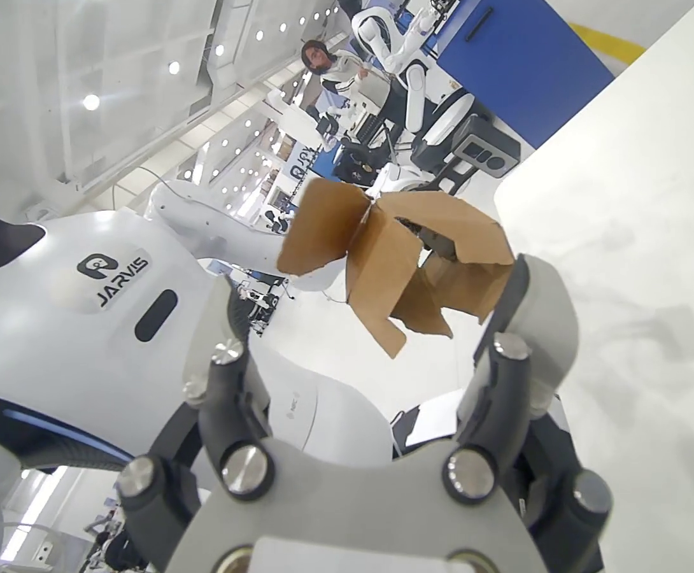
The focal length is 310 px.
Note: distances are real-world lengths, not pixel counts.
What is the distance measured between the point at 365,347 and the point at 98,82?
478.9cm

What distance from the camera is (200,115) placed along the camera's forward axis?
5419 mm

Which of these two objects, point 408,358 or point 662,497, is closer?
point 662,497

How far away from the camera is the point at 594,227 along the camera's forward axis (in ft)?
1.413

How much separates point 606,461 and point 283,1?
23.745ft

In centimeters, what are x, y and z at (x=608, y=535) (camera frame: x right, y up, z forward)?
(24.8, -23.7, 27.5)

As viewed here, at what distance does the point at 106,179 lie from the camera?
4.556m

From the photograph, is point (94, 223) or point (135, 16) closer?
point (94, 223)

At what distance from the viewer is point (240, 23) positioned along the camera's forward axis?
483.7cm

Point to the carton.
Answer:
(384, 261)

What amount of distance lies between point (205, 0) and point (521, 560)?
6.408 metres

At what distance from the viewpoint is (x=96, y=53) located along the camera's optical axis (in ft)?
11.218

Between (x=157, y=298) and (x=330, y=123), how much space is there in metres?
4.451

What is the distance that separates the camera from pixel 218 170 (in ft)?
19.176

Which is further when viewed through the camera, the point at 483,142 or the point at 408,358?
the point at 408,358

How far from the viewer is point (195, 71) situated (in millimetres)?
4928

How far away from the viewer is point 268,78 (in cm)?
575.9

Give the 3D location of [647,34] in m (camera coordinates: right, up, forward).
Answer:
(1.525, 1.269, 1.303)
